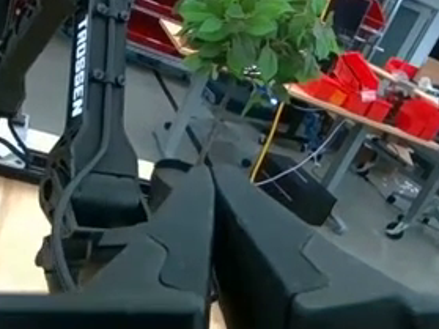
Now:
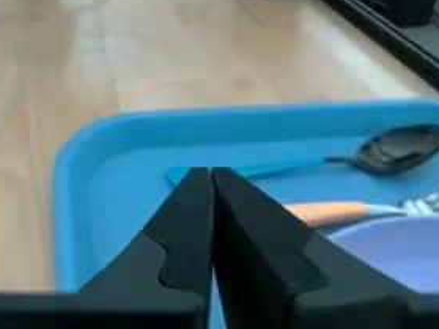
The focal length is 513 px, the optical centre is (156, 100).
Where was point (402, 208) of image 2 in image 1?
out of view
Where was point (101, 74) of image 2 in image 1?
out of view
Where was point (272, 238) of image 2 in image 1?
on the gripper
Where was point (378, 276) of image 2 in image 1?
on the gripper
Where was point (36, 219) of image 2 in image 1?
out of view
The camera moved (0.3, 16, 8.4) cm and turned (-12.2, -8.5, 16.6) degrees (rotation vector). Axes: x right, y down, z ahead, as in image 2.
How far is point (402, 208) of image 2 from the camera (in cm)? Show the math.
Same point in image 1: out of view, so can't triangulate
Depth by eye ≈ 31.7 cm
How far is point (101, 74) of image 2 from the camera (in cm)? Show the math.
Same point in image 1: out of view, so can't triangulate
Depth by eye ≈ 44.3 cm
